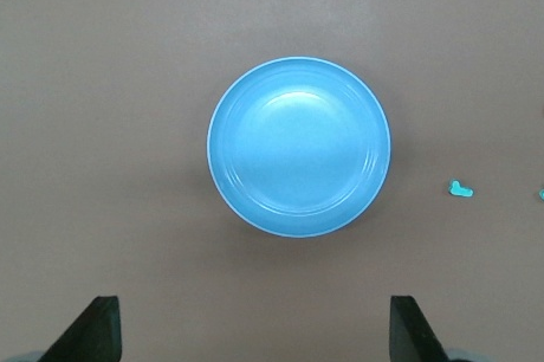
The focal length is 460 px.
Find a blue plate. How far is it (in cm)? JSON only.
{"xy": [298, 133], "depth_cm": 51.2}
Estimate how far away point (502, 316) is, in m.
0.54
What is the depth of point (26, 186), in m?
0.53
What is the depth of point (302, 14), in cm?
50.3
